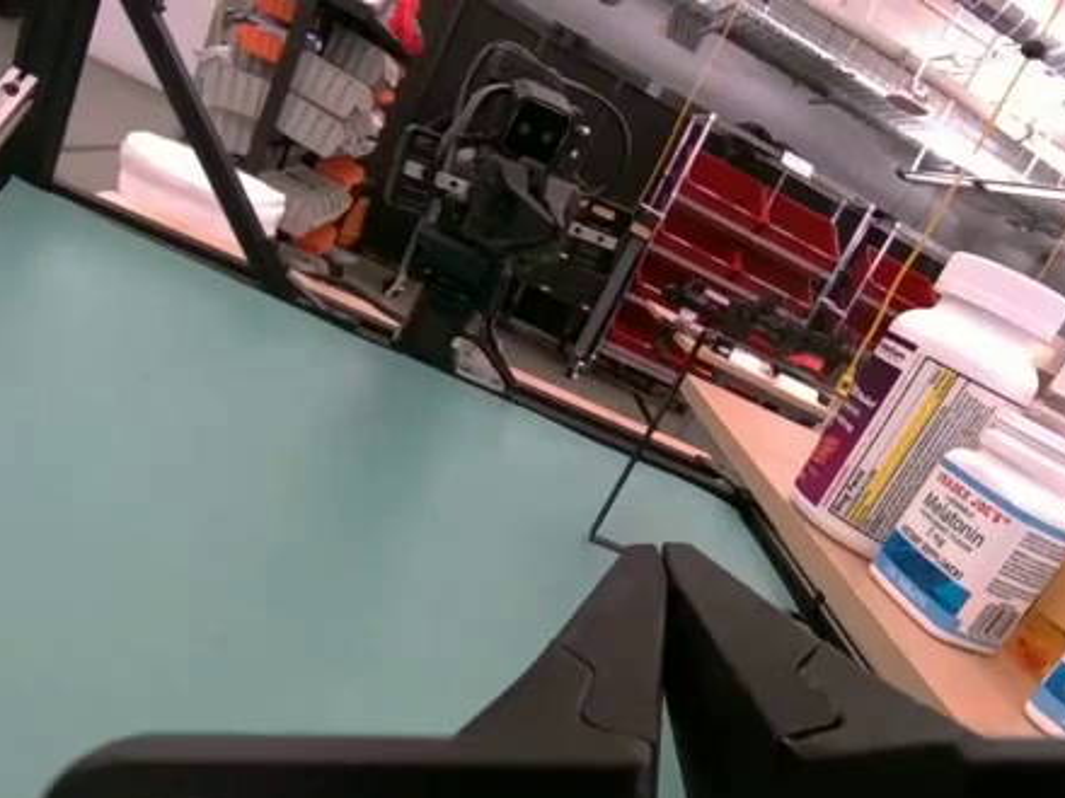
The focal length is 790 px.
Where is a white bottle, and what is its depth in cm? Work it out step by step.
Location: (988, 533)
Endpoints: (923, 624), (1054, 436)
Apparent size = √((1054 − 923)² + (624 − 436)²) = 229 px
True size ≈ 8.0 cm
Depth = focal length × true size / apparent size = 790 × 8.0 / 229 = 27.6 cm
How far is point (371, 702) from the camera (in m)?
0.34
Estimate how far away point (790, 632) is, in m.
0.08
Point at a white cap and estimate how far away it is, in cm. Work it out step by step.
Location: (976, 279)
Endpoints: (945, 266), (1063, 322)
Apparent size = √((1063 − 945)² + (322 − 266)²) = 131 px
True size ≈ 5.0 cm
Depth = focal length × true size / apparent size = 790 × 5.0 / 131 = 30.2 cm
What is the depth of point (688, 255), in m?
4.51
